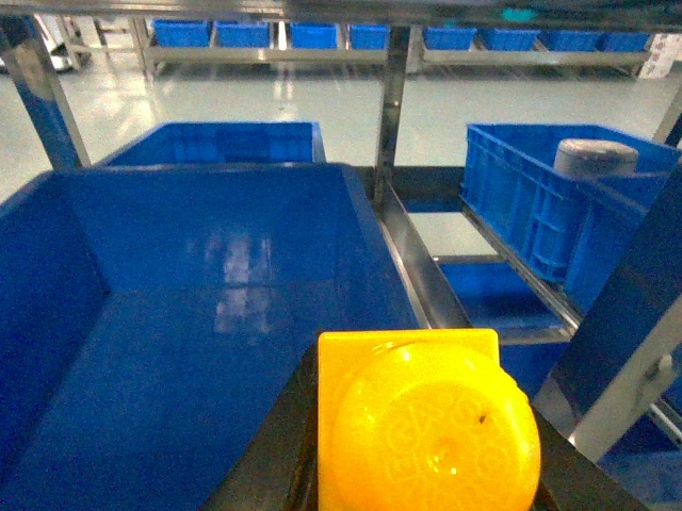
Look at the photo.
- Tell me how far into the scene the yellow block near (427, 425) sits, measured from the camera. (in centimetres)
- ~6.2 centimetres
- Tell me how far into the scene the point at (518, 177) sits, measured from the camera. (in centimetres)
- ~73.5 centimetres
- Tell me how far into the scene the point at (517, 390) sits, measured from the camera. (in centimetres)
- ~6.3 centimetres
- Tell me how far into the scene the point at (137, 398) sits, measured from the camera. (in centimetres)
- ~43.5 centimetres
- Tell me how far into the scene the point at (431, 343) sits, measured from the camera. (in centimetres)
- ~7.1 centimetres
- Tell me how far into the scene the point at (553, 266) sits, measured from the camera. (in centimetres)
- ~64.1 centimetres
